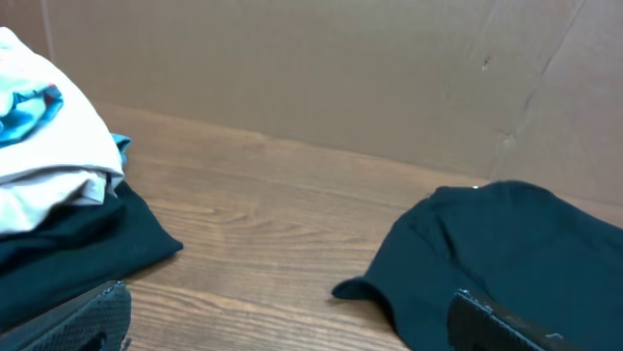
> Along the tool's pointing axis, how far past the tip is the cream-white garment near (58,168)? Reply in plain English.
Along the gripper's pointing direction, the cream-white garment near (58,168) lies ahead of the fingertips by 15.7cm.
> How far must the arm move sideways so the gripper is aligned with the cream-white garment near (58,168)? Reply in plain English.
To line the gripper up with the cream-white garment near (58,168), it needs to move 17.4cm to the left.
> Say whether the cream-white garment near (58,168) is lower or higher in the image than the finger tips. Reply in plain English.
The cream-white garment near (58,168) is higher in the image.
